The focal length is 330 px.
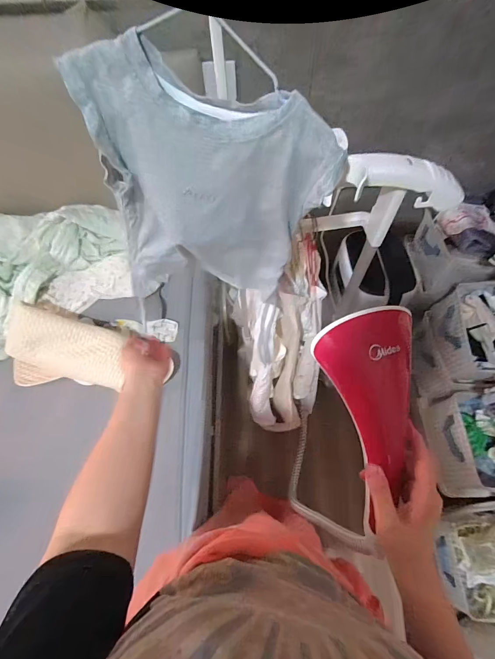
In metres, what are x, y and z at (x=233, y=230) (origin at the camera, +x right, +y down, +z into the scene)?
(-0.021, -0.150, 0.497)

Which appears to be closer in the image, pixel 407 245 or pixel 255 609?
pixel 255 609

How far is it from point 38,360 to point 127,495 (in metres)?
0.746

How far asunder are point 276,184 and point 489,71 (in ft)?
3.432

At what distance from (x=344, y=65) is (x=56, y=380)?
1.198 meters

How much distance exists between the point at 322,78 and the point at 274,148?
0.736 meters

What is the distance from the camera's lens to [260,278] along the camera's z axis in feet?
2.011

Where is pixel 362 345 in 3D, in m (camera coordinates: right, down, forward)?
(0.134, 0.019, 0.382)

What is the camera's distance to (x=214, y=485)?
42.11 inches

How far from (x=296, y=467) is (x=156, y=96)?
1.073 metres

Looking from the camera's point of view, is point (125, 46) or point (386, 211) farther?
point (386, 211)

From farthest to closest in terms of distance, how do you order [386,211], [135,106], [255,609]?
1. [386,211]
2. [135,106]
3. [255,609]

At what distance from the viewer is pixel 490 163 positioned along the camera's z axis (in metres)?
1.120

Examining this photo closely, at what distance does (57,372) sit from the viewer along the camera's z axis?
0.960 metres

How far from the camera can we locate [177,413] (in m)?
0.936

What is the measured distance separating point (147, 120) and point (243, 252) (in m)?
0.236

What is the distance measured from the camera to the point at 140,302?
67.2cm

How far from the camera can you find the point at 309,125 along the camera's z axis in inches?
12.93

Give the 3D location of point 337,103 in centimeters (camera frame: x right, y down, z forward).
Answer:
(25.6, -64.1, 93.3)

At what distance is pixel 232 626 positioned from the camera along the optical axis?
0.832 ft

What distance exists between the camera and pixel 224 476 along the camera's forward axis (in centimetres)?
142.9

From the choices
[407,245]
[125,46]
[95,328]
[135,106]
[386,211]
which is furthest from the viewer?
[407,245]
